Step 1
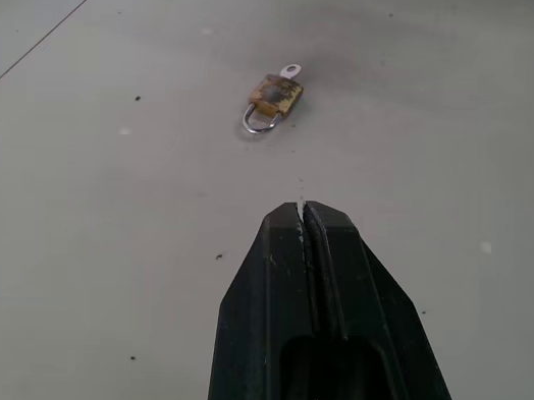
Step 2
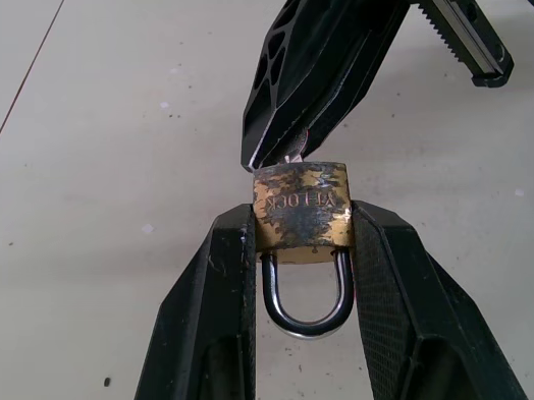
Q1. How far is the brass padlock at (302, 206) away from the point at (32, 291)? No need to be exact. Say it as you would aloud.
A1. one hundred thirty-nine millimetres

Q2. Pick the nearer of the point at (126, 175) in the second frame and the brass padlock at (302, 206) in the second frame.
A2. the brass padlock at (302, 206) in the second frame

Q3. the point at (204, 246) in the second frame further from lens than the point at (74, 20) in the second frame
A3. nope

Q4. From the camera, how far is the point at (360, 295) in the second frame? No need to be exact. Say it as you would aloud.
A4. eighty-nine millimetres

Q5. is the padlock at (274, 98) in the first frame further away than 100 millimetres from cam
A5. yep

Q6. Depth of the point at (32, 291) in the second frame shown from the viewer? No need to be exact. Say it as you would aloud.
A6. one hundred seventy-three millimetres

